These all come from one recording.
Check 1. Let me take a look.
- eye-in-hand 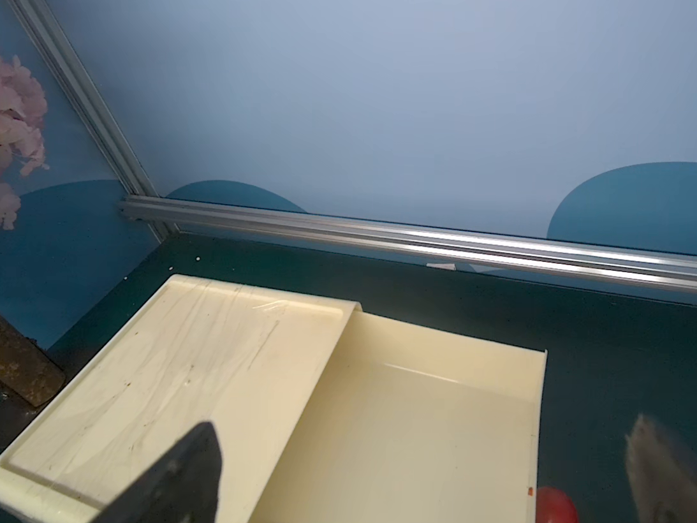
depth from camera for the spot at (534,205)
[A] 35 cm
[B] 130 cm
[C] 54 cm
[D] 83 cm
C
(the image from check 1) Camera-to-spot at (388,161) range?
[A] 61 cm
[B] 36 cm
A
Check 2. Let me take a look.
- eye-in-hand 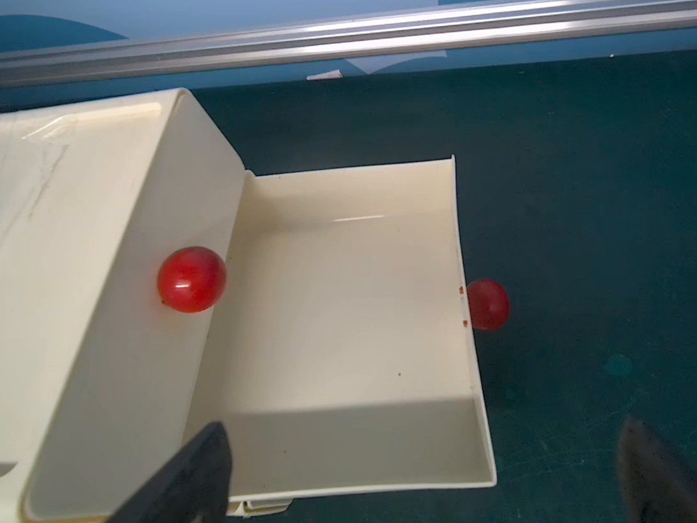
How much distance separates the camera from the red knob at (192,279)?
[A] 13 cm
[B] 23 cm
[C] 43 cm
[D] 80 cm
B
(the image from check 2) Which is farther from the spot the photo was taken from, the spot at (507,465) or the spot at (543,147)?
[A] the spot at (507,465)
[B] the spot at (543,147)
B
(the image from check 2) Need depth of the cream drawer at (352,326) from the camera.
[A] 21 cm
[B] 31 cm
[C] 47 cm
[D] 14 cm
B
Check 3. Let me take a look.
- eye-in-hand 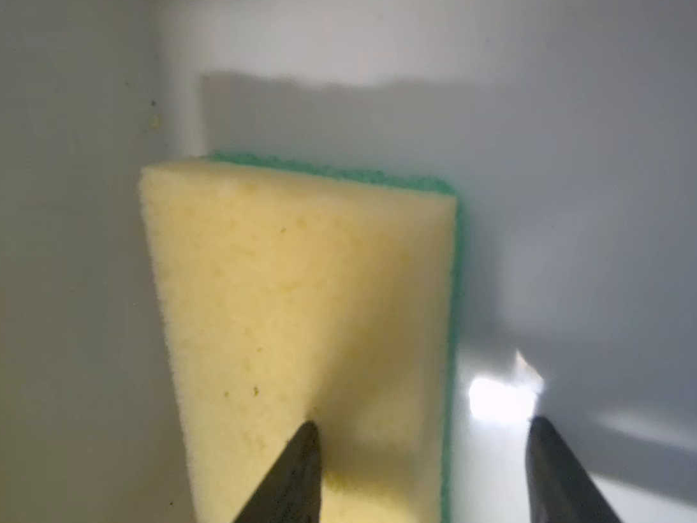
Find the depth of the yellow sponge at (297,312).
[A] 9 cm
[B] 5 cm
A
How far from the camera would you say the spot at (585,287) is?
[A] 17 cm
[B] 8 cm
B
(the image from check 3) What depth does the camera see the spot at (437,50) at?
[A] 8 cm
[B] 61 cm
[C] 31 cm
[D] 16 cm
A
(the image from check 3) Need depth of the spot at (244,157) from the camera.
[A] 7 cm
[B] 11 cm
B
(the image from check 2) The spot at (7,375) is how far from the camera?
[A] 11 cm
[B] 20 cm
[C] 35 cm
B
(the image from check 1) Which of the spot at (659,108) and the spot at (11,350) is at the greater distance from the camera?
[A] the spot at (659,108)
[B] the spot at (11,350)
B
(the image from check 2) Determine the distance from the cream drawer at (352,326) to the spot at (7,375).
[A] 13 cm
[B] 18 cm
B
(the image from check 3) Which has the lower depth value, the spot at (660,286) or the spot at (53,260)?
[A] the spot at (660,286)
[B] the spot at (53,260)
A
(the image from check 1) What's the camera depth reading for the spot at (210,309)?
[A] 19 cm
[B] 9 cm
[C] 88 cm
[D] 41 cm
D
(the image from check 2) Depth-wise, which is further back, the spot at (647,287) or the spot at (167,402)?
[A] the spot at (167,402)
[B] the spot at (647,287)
B
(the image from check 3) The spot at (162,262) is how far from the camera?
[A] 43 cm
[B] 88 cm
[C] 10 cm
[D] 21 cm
C
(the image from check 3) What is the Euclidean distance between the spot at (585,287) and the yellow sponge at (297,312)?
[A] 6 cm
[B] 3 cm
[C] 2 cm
A
